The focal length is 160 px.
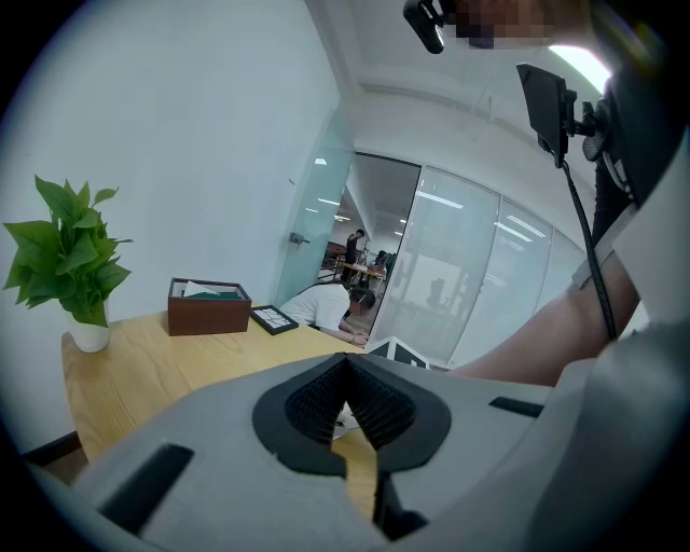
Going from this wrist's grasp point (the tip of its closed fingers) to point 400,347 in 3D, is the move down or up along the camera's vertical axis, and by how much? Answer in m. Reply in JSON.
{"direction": "down", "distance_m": 0.029}

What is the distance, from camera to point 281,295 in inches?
51.27

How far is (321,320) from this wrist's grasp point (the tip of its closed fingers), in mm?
1073

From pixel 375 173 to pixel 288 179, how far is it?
175.2cm

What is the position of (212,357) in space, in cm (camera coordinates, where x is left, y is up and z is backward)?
(28.2, -17.8, -26.6)

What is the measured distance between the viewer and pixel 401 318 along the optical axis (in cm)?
190.2

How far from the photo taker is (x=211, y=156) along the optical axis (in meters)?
0.49

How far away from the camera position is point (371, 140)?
1.75 metres

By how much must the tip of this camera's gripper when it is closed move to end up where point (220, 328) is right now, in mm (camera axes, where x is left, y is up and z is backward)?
(325, -84, -231)

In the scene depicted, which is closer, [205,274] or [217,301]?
[217,301]

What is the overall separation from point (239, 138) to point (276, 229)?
0.64 metres

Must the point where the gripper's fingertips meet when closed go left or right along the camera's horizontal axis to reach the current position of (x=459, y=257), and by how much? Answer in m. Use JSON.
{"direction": "right", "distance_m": 1.340}

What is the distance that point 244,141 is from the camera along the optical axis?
0.59 meters

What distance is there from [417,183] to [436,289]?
128.9 centimetres

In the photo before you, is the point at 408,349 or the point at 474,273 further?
the point at 474,273

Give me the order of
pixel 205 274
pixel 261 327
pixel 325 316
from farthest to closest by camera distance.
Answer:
pixel 325 316 > pixel 205 274 > pixel 261 327

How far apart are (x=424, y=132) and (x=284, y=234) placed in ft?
7.17

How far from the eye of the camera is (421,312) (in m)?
1.85

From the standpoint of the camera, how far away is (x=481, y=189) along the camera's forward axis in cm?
154.9

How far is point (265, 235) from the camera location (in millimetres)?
1036

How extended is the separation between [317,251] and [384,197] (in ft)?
5.59

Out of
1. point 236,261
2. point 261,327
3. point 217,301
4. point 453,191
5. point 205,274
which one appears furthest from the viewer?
point 453,191

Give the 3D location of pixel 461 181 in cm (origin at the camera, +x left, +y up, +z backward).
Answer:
(-142.7, 113.8, -159.7)

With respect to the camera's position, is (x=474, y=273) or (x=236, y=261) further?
(x=474, y=273)

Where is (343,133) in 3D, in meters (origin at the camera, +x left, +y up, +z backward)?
(0.027, 1.432, -1.349)

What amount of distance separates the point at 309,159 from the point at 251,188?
2.076ft

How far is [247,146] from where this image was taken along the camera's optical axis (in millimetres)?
625
